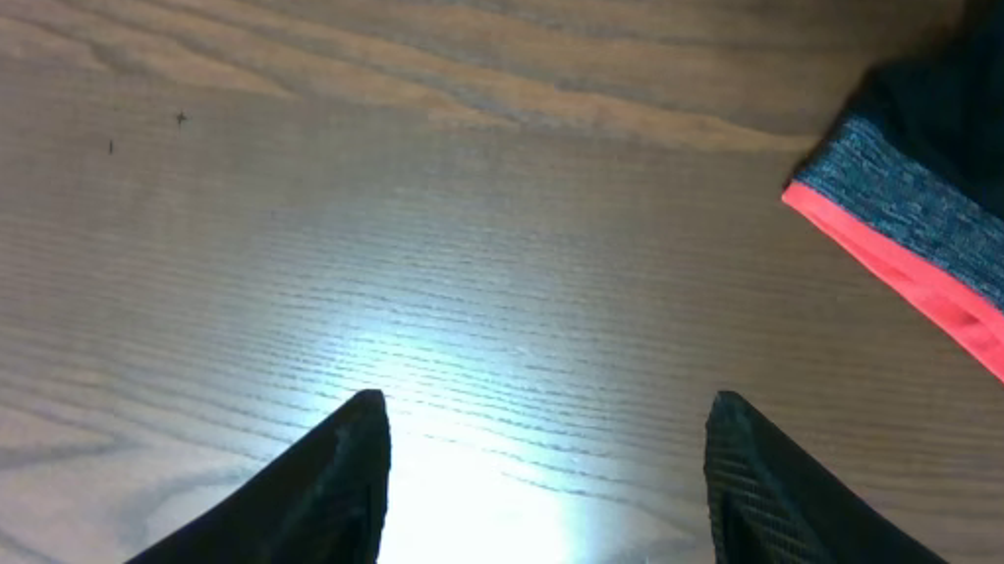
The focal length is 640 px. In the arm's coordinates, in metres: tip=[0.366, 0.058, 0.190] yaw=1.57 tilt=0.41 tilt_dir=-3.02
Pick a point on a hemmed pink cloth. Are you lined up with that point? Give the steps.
Hemmed pink cloth: pixel (944, 299)
Going straight down, the gripper lands at: (572, 273)
Error right in the image ~ 0.163 m
Error up in the image ~ -0.009 m
Image right, in the arm's axes = (cos(yaw), sin(yaw)) = (cos(1.57), sin(1.57)) = (0.001, 1.000)
Image up, in the arm's axes = (-sin(yaw), cos(yaw)) = (-1.000, 0.001)
Move = error right * image right + error up * image up = 0.163 * (0.001, 1.000) + (-0.009) * (-1.000, 0.001) = (0.009, 0.163) m
Target = tip + move = (0.366, 0.058) + (0.009, 0.163) = (0.375, 0.221) m
Length of the move = sqrt(0.009**2 + 0.163**2) = 0.163 m
Lined up (within 0.02 m)? 0.163 >= 0.02, so no
